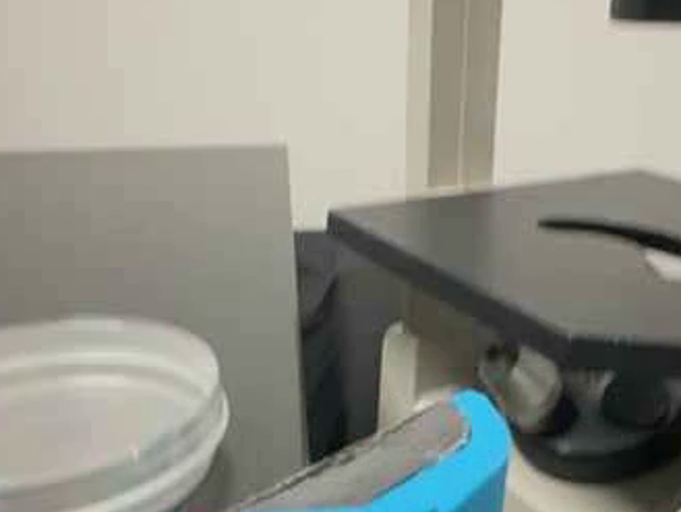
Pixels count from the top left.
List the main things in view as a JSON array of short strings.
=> ["round translucent container", "flat grey panel", "dark flat-topped object", "blue and grey gripper finger", "pale wall"]
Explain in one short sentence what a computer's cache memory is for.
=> Cache memory keeps frequently used data close to the processor so it can be accessed quickly.
Which is closer: the dish @ (21,423), pixel (551,282)? Return JSON.
=> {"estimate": "dish @ (21,423)"}
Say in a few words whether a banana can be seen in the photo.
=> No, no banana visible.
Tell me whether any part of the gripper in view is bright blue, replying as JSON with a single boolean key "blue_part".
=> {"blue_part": true}
